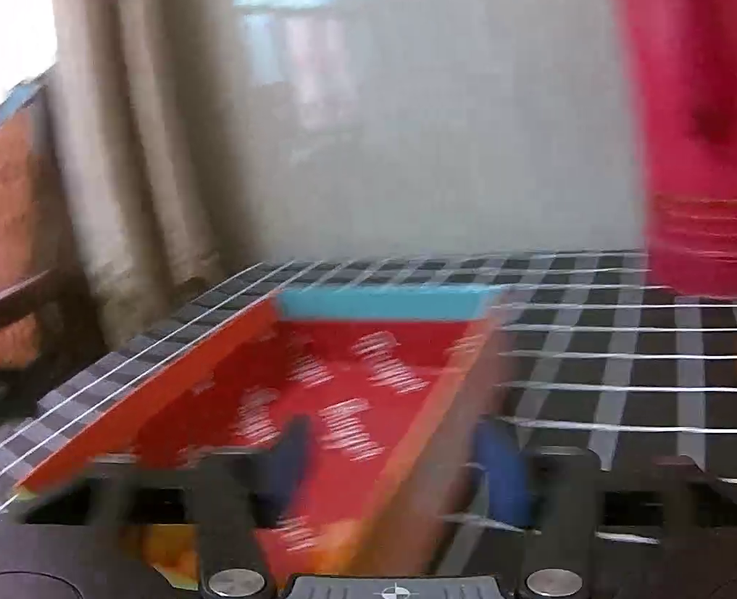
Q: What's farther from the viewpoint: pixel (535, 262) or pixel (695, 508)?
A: pixel (535, 262)
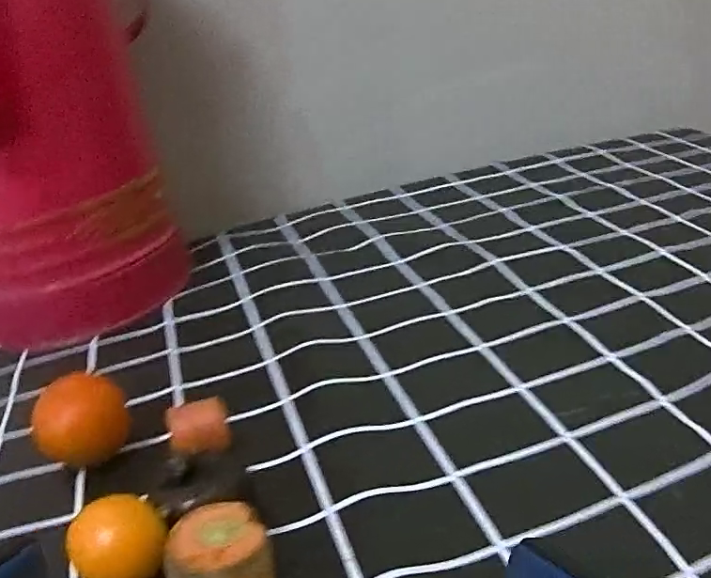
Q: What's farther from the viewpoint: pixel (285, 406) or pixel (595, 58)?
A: pixel (595, 58)
